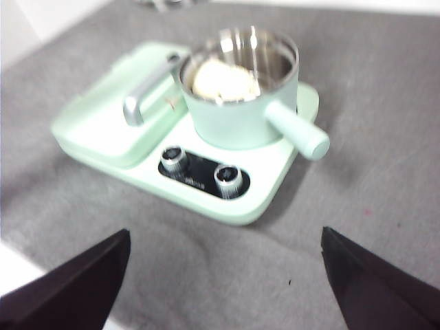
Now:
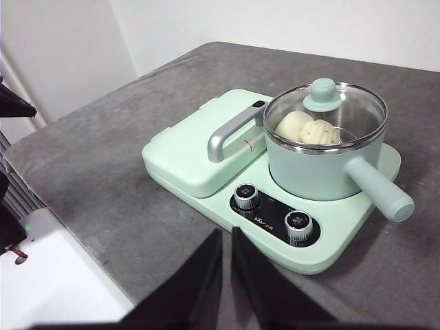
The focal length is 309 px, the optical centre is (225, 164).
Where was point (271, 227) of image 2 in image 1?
[202, 186]
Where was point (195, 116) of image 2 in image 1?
[107, 81]
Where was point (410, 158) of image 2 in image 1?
[328, 97]
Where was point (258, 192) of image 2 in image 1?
[185, 153]
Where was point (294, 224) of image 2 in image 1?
[224, 179]
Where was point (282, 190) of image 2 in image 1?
[209, 146]
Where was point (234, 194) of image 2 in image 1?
[161, 160]
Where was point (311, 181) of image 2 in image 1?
[235, 133]
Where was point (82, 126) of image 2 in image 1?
out of view
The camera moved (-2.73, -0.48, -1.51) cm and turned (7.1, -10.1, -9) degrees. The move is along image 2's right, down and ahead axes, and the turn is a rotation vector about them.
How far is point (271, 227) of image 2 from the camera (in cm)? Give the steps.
Same point in image 1: (202, 186)
Lens distortion: small
With the camera's turn undone = (202, 186) rotated by (-7.1, 10.1, 9) degrees = (250, 225)
Disparity in x = 250 - 271 = -21 px
Pixels from centre = 250 - 225 = 25 px
Depth = (focal length * move right - pixels from centre * move ahead) / disparity = (309 * (-2.73) - 25 * (-1.51)) / (-21) = (-843.57 - (-37.75)) / (-21) = -805.82 / (-21) = 38.4 cm
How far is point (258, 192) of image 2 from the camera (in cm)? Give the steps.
Same point in image 1: (185, 153)
Lens distortion: small
With the camera's turn undone = (185, 153) rotated by (-7.1, 10.1, 9) degrees = (239, 189)
Disparity in x = 239 - 258 = -19 px
Pixels from centre = 239 - 225 = 14 px
Depth = (focal length * move right - pixels from centre * move ahead) / disparity = (309 * (-2.73) - 14 * (-1.51)) / (-19) = (-843.57 - (-21.14)) / (-19) = -822.43 / (-19) = 43.3 cm
